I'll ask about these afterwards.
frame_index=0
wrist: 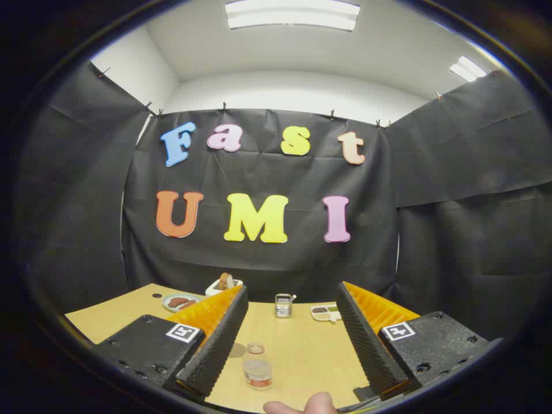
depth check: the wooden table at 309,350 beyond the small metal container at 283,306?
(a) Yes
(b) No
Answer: b
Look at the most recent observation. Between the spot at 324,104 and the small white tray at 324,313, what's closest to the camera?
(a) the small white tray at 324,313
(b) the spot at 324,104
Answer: a
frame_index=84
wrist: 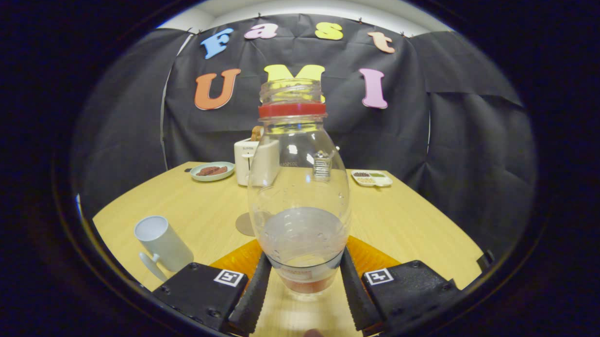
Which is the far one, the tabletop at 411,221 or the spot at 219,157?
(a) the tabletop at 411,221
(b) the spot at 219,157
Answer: b
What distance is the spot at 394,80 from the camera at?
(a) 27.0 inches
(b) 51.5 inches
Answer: a
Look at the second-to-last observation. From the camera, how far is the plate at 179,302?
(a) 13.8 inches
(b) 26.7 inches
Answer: b
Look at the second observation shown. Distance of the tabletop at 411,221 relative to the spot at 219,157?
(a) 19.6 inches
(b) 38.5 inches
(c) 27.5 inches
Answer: b
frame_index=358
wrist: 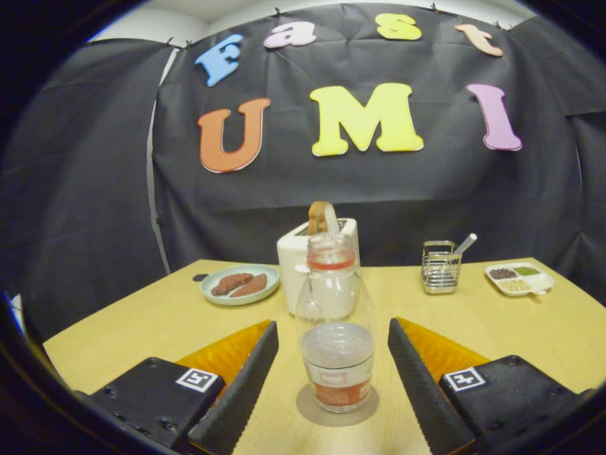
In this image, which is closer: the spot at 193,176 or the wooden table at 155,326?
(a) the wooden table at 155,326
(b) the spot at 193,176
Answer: a
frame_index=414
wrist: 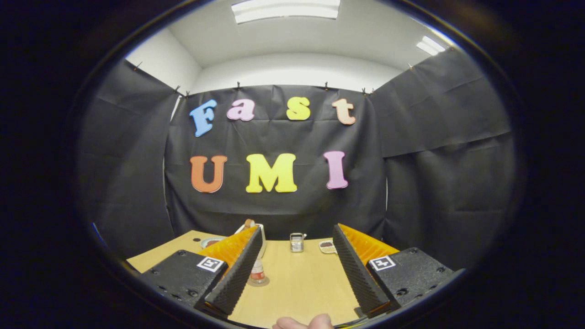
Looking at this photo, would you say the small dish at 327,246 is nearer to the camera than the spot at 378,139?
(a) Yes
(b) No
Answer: a
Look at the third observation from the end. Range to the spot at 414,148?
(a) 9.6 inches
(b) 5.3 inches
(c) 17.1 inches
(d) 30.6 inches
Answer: d
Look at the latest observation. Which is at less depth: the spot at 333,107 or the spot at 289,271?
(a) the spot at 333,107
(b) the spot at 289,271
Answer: b
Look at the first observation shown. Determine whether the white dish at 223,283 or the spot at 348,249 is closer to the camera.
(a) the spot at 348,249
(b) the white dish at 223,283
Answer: b
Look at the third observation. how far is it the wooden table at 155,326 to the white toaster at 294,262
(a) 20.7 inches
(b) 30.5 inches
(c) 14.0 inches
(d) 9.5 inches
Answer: c
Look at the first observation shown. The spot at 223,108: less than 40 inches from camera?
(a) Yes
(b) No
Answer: b
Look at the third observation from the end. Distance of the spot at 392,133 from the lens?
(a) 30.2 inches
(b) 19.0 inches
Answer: a
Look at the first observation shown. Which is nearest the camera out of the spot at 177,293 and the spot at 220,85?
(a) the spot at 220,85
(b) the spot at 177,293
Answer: b
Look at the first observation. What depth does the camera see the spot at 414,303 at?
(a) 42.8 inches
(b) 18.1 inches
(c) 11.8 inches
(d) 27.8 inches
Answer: d
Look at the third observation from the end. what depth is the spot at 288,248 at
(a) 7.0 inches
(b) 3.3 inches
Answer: b
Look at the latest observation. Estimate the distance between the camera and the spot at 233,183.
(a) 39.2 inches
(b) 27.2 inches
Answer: a
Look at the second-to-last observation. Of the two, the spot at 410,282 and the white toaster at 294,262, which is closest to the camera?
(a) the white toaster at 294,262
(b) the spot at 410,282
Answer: a
